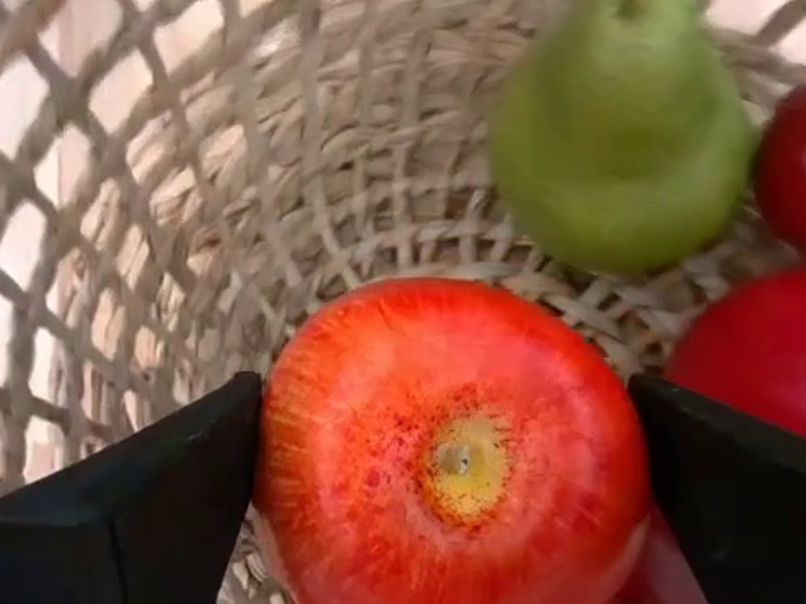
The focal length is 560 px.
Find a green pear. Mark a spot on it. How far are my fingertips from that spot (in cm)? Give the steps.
Where the fingertips would meet: pixel (455, 394), depth ≈ 10.9 cm
Green pear: pixel (623, 130), depth ≈ 14.9 cm
Ahead = object depth - fingertip depth = 14.9 - 10.9 = 4.0 cm
Right of the fingertips ≈ 5.0 cm
Down from the fingertips ≈ -6.4 cm
Distance = √(ahead² + right² + down²) = √(4.0² + 5.0² + (-6.4)²) = 9.1 cm
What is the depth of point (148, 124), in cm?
18.4
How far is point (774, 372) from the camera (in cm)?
13.0
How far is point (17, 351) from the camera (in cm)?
15.2
